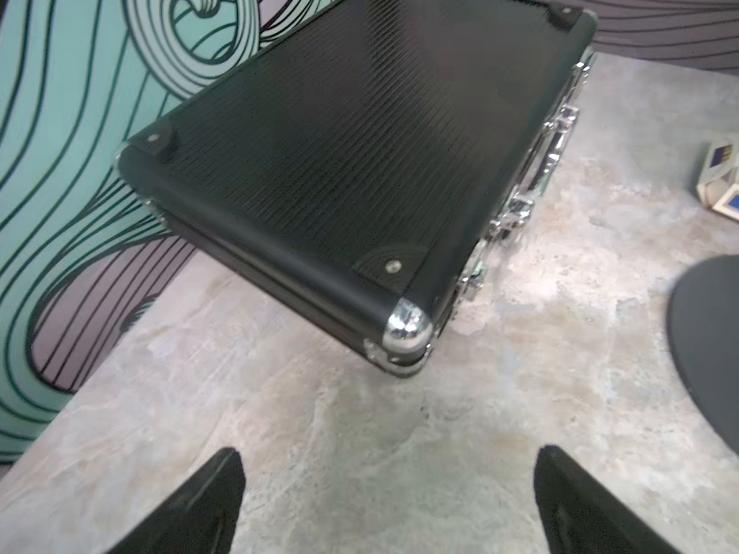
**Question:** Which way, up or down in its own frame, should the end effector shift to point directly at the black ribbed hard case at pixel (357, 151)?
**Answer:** Up

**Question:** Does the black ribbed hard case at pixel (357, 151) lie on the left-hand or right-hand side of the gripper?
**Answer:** Left

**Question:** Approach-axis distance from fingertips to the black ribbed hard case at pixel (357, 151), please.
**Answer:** Approx. 13.1 cm

